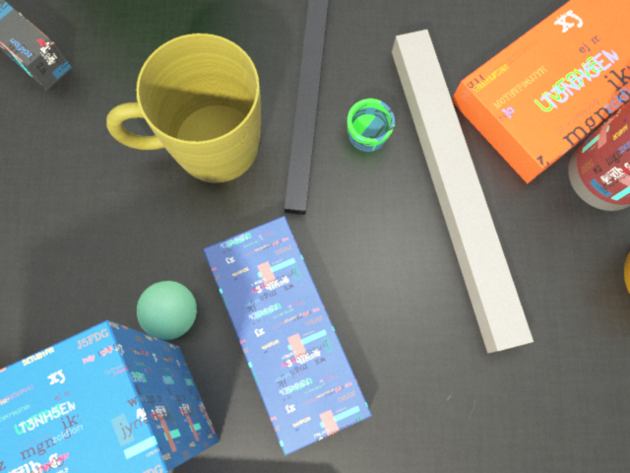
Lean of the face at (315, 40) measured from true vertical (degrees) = 90
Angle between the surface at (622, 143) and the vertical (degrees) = 0
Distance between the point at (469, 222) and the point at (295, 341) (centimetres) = 15
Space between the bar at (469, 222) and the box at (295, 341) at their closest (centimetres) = 10
